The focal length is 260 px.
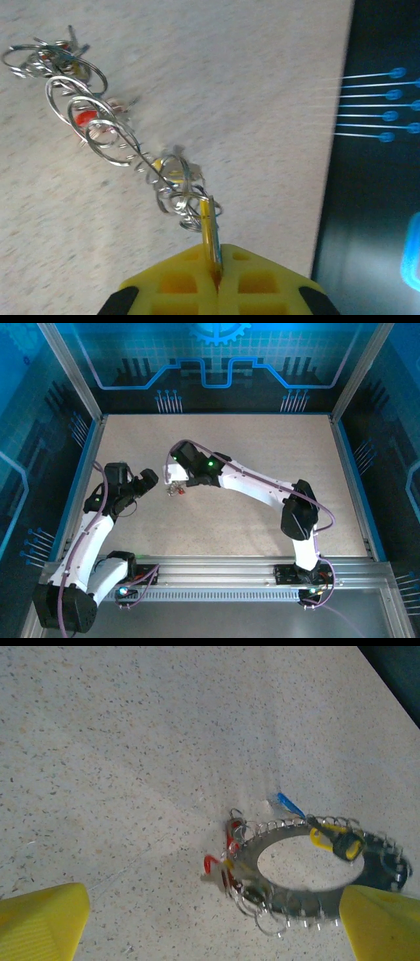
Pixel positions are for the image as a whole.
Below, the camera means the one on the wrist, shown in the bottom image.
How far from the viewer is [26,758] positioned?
7.75 inches

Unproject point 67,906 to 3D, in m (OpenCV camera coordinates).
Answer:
(-0.046, 0.033, 0.082)

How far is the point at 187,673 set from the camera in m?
0.276

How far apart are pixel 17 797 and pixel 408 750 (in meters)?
0.660

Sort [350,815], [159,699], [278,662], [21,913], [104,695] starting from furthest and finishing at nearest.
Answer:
1. [350,815]
2. [278,662]
3. [159,699]
4. [104,695]
5. [21,913]

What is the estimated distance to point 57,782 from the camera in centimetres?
20.6

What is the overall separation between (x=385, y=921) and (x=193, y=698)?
0.261 m

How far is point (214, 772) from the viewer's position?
0.926 ft

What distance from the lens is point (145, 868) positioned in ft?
0.771

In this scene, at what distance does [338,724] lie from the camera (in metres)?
0.408

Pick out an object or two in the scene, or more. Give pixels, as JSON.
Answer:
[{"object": "keyring", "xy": [295, 898]}]

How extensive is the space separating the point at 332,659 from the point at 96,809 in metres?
0.434

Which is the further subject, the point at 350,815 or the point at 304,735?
the point at 350,815

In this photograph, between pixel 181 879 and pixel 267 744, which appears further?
pixel 267 744

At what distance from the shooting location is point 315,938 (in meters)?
0.339

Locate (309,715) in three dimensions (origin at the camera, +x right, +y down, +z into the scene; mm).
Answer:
(147, -128, 373)

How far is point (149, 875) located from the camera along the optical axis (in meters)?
0.236

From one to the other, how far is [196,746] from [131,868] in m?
0.139
